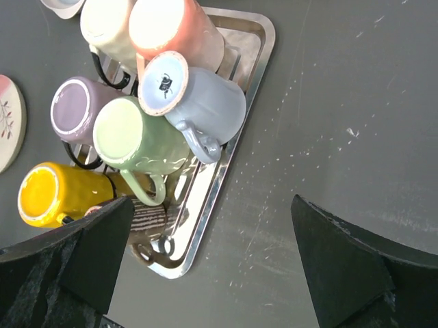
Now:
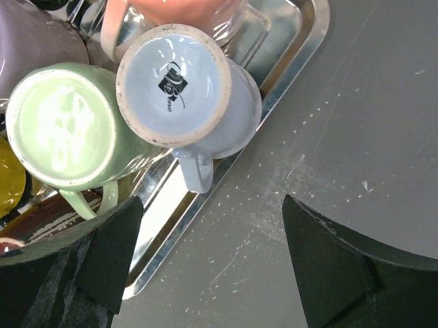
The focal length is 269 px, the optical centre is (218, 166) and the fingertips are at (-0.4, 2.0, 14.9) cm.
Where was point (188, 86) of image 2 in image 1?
[172, 82]
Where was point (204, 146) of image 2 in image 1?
[194, 118]
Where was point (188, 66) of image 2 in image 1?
[170, 72]
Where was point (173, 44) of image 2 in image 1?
[161, 63]
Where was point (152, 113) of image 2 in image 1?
[156, 102]
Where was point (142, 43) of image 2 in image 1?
[147, 69]
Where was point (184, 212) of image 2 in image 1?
[210, 191]
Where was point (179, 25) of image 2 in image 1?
[161, 53]
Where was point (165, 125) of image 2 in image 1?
[161, 104]
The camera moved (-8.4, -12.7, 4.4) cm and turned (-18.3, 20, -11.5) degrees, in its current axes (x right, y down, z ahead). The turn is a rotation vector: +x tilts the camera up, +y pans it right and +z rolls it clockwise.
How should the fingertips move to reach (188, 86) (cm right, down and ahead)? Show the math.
Match in image 1: (172, 82)
Lens distortion: small
Without the rotation = (172, 82) rotated by (18.3, -20, 11.5) degrees = (79, -71)
Parallax in y = -71 − 86 = -157 px
Pixels from centre = -71 − 166 = -237 px
Depth = (focal length × move down − pixels from centre × move ahead) / parallax = (269 × (-12.7) − (-237) × 4.4) / (-157) = (-3416.3 − (-1042.8)) / (-157) = -2373.5 / (-157) = 15.1 cm
Right of the camera = (x − centre x) × depth / focal length = (188 − 218) × 15.1 / 269 = -1.7 cm
Down from the camera = (y − centre y) × depth / focal length = (86 − 166) × 15.1 / 269 = -4.5 cm
From the fingertips = (right, down, depth) − fingertips = (-1.7, -4.5, 15.1) − (-0.4, 2.0, 14.9) = (-1.3, -6.5, 0.2) cm
Between the fingers? no
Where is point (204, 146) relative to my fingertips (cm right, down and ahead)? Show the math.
Match in image 1: (194, 118)
Lens distortion: small
Without the rotation = (194, 118) rotated by (18.3, -20, 11.5) degrees = (105, -6)
Parallax in y = -6 − 146 = -152 px
Pixels from centre = -6 − 166 = -172 px
Depth = (focal length × move down − pixels from centre × move ahead) / parallax = (269 × (-12.7) − (-172) × 4.4) / (-152) = (-3416.3 − (-756.8)) / (-152) = -2659.5 / (-152) = 17.5 cm
Right of the camera = (x − centre x) × depth / focal length = (204 − 218) × 17.5 / 269 = -0.9 cm
Down from the camera = (y − centre y) × depth / focal length = (146 − 166) × 17.5 / 269 = -1.3 cm
From the fingertips = (right, down, depth) − fingertips = (-0.9, -1.3, 17.5) − (-0.4, 2.0, 14.9) = (-0.5, -3.3, 2.6) cm
Between the fingers? no
